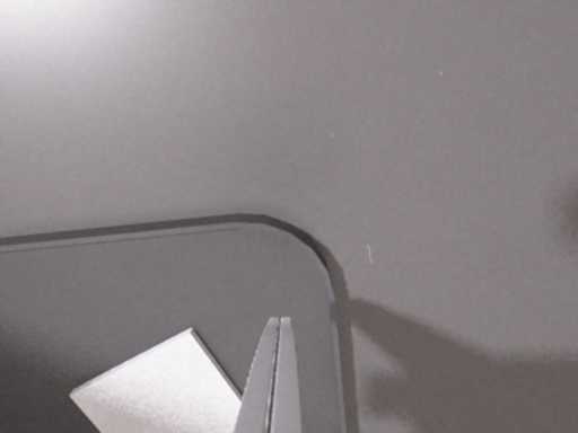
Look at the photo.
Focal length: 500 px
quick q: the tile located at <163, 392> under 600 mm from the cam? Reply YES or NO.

YES.

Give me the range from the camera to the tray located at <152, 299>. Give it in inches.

9.5 in.

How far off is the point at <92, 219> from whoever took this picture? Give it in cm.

23.1 cm.

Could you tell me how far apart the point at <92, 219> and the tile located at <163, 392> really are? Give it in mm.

95 mm.

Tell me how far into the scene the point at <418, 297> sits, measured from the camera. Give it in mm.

244 mm.

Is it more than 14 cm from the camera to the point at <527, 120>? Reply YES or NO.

YES.

